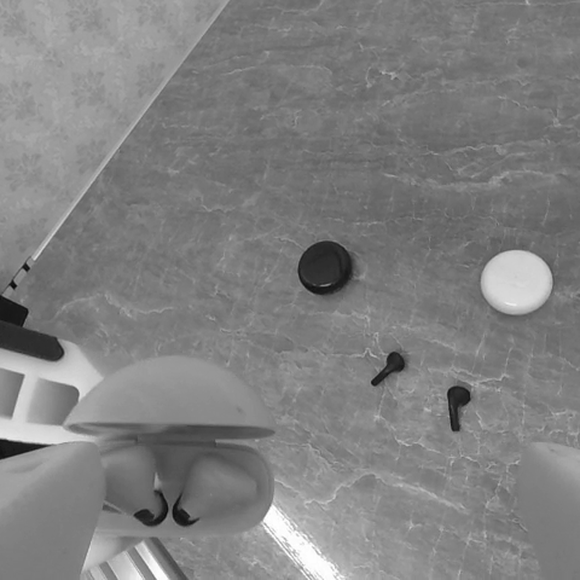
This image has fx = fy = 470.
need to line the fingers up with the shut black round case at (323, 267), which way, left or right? right
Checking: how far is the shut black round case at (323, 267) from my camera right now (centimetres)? 41.4 centimeters
